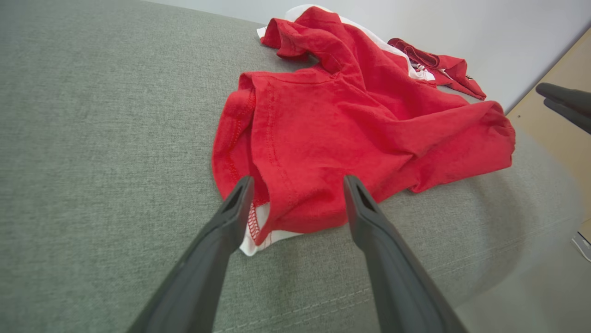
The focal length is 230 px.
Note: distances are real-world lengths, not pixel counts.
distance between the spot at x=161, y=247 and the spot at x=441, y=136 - 8.2 inches
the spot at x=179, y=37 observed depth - 9.0 inches
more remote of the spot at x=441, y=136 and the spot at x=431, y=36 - the spot at x=431, y=36
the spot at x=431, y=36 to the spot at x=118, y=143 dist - 33.7 inches
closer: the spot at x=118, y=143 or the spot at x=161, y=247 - the spot at x=161, y=247
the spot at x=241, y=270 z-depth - 4.7 inches
